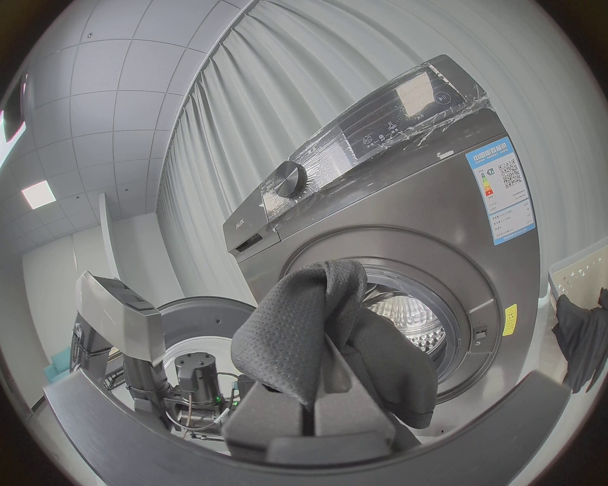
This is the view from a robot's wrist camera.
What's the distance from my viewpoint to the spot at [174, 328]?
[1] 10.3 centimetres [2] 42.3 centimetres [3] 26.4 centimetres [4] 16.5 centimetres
3
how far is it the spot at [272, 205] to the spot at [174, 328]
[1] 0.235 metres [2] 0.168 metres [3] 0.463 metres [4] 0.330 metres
4
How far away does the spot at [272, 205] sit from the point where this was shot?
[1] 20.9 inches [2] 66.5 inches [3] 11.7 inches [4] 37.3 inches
3
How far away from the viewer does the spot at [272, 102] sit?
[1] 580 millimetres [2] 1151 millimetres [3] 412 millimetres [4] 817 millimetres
4
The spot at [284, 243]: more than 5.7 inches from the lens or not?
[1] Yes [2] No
1
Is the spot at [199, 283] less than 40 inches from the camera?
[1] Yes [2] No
2
